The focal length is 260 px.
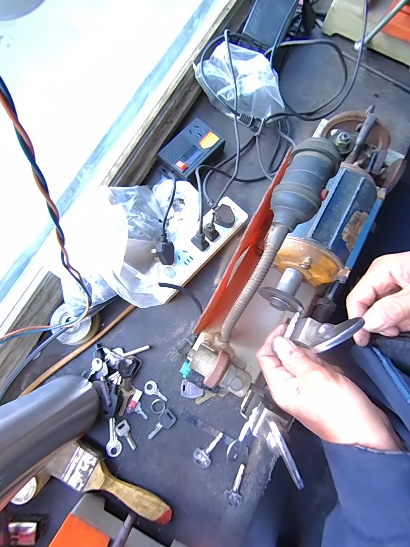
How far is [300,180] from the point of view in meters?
0.194

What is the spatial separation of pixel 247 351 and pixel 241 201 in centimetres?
25.2

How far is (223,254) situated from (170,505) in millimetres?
359

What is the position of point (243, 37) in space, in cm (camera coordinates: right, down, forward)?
(6.5, -39.3, 42.5)

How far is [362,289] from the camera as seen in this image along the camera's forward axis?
0.853 ft

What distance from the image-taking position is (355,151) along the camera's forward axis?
326mm

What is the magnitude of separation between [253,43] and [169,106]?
18.4 cm

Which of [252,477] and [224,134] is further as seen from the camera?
[224,134]

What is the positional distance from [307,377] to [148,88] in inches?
16.52

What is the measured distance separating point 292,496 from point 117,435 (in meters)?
1.027

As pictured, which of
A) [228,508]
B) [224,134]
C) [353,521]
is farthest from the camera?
[224,134]

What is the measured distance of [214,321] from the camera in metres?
0.359

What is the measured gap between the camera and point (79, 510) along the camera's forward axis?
305 mm

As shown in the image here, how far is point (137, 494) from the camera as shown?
333 millimetres

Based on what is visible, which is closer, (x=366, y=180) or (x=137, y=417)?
(x=366, y=180)

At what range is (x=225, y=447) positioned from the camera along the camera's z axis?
35.8 cm

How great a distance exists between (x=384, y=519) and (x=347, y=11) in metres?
0.707

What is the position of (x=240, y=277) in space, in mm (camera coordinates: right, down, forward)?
(53, 5, 374)

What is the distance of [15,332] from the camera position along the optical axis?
0.331 m

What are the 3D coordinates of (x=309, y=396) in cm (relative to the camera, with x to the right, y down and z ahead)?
(9.2, 10.8, 22.4)

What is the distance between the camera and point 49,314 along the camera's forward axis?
368mm

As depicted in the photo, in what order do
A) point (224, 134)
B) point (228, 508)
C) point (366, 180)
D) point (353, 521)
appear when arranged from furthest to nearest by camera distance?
point (224, 134)
point (228, 508)
point (366, 180)
point (353, 521)

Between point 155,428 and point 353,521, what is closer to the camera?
point 353,521
